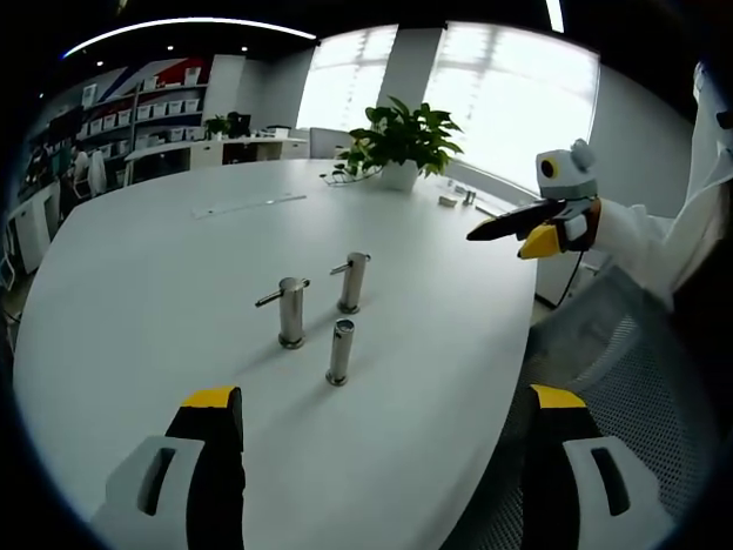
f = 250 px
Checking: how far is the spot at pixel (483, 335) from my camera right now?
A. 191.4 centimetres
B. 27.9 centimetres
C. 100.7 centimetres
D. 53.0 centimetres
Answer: B
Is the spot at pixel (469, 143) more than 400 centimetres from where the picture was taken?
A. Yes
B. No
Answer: B
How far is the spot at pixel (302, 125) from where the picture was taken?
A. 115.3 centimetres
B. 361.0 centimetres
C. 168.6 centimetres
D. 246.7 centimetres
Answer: B
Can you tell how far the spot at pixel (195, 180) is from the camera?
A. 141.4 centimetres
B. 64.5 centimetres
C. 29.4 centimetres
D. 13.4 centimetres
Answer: B
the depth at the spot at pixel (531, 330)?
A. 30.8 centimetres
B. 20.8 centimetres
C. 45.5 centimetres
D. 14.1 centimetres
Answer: A
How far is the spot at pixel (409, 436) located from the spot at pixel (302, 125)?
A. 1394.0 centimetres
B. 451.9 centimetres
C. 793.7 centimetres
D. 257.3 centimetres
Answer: B
